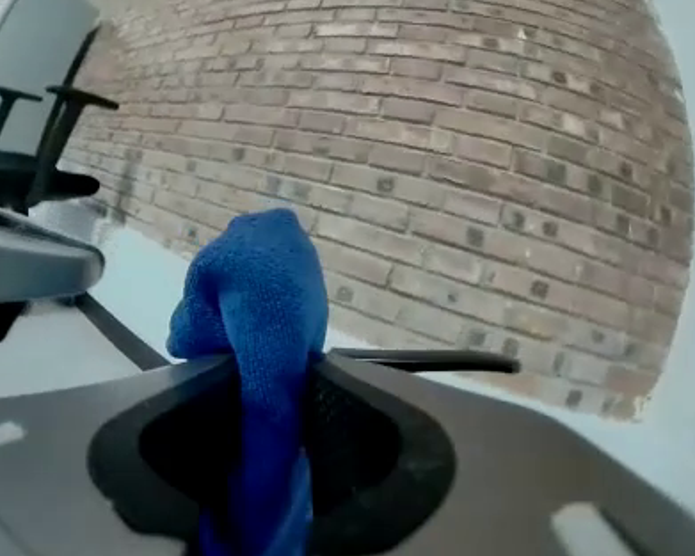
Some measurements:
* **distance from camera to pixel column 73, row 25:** 21.7 inches.
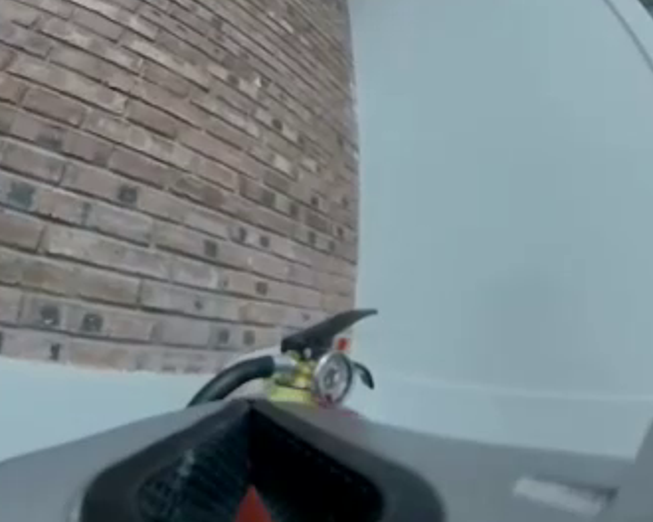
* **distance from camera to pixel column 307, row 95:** 36.9 inches.
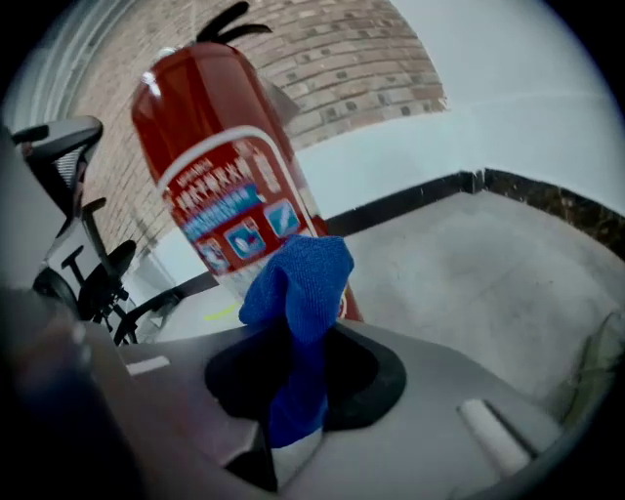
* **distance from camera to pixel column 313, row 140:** 17.1 inches.
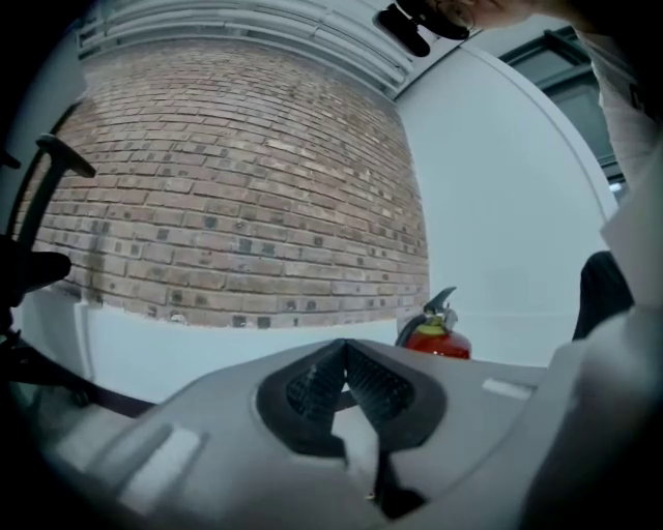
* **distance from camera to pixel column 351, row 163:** 29.1 inches.
